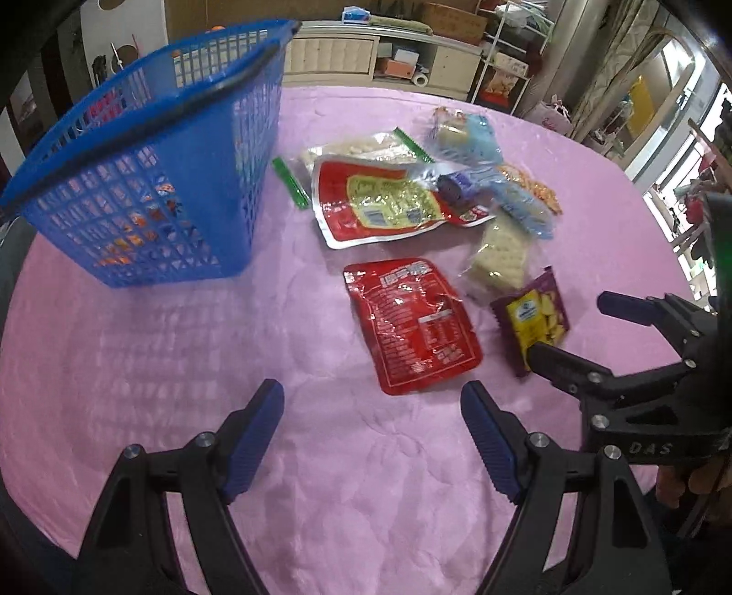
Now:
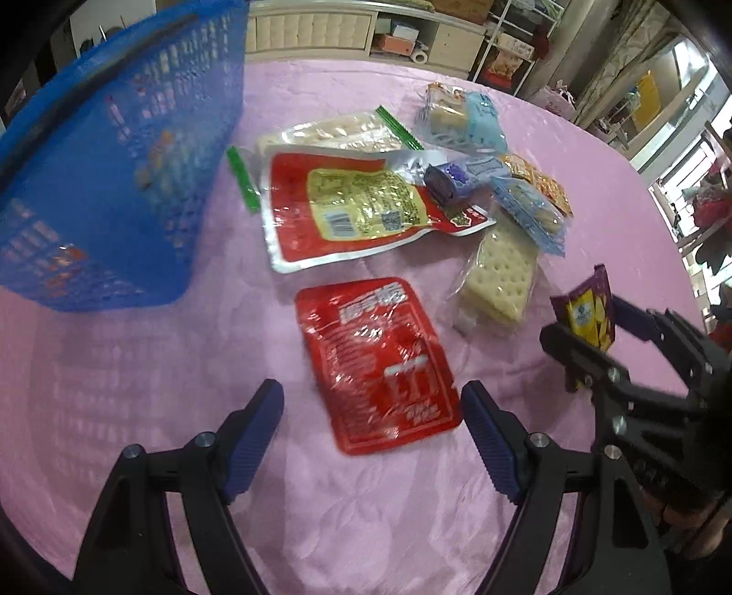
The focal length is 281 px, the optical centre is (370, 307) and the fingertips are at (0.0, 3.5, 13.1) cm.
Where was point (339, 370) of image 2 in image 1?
[381, 322]
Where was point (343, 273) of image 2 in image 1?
[379, 253]
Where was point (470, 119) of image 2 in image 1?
[472, 137]
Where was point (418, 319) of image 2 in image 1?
[441, 284]
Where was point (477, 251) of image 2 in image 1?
[482, 238]
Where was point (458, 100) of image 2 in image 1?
[461, 121]
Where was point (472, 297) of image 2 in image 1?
[481, 272]
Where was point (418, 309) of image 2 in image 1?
[440, 278]
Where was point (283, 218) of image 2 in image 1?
[331, 211]
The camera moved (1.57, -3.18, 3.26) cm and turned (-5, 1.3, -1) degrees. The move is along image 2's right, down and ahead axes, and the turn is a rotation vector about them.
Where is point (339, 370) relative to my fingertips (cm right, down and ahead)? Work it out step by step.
In image 1: (381, 322)
Lens distortion: small
Corrected for the turn = (381, 322) rotated by (5, -1.3, 1) degrees = (375, 298)
Parallax in y = 298 - 370 = -72 px
Pixels from centre = 298 - 307 = -9 px
Depth = (focal length · move down - pixels from centre · move ahead) / parallax = (281 · (-3.18) - (-9) · 3.26) / (-72) = (-893.58 - (-29.34)) / (-72) = -864.24 / (-72) = 12.0 cm
Right of the camera = (x - centre x) · depth / focal length = (339 - 370) · 12.0 / 281 = -1.3 cm
Down from the camera = (y - centre y) · depth / focal length = (370 - 307) · 12.0 / 281 = 2.7 cm
From the fingertips = (right, down, depth) - fingertips = (-1.3, 2.7, 12.0) - (0.0, 3.5, 13.1) = (-1.3, -0.8, -1.1) cm
Between the fingers? yes
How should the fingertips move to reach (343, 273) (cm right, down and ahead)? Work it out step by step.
In image 1: (379, 253)
Lens distortion: small
Corrected for the turn = (379, 253) rotated by (5, -1.3, 1) degrees = (374, 227)
Parallax in y = 227 - 273 = -46 px
Pixels from centre = 227 - 307 = -80 px
Depth = (focal length · move down - pixels from centre · move ahead) / parallax = (281 · (-3.18) - (-80) · 3.26) / (-46) = (-893.58 - (-260.8)) / (-46) = -632.78 / (-46) = 13.8 cm
Right of the camera = (x - centre x) · depth / focal length = (343 - 370) · 13.8 / 281 = -1.3 cm
Down from the camera = (y - centre y) · depth / focal length = (273 - 307) · 13.8 / 281 = -1.7 cm
From the fingertips = (right, down, depth) - fingertips = (-1.3, -1.7, 13.8) - (0.0, 3.5, 13.1) = (-1.3, -5.2, 0.7) cm
Between the fingers? no
